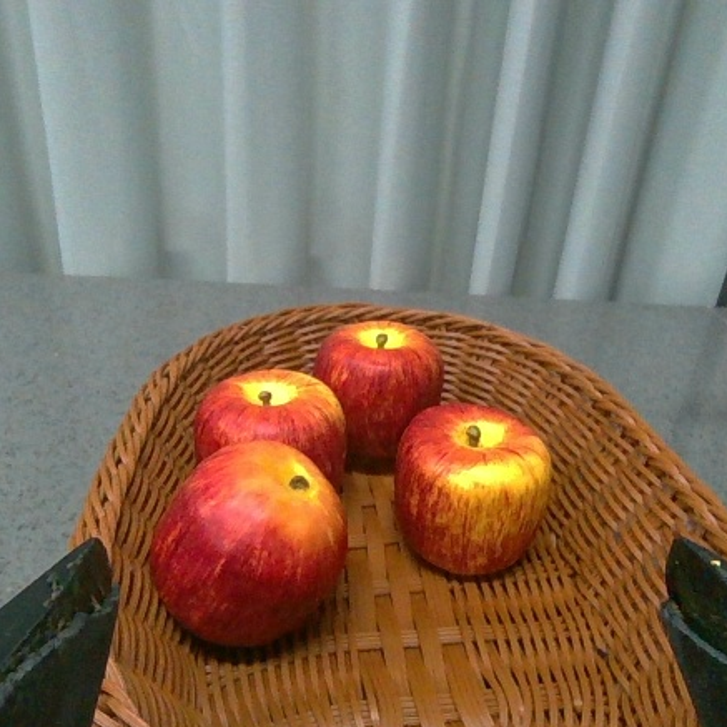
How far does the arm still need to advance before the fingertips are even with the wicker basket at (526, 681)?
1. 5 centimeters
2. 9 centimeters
2.
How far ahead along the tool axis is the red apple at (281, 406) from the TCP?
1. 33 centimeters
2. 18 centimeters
2.
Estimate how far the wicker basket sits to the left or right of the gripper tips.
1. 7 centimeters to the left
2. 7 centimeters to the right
2.
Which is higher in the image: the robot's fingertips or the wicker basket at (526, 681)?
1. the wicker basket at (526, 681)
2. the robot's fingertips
2.
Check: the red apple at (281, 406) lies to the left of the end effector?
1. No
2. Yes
2.
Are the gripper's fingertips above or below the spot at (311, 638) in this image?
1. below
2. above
2.
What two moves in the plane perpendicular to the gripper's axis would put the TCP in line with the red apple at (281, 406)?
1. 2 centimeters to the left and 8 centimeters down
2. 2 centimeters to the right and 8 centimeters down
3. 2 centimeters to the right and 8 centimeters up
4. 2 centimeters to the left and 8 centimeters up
1.
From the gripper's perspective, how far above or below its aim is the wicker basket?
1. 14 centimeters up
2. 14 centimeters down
2.
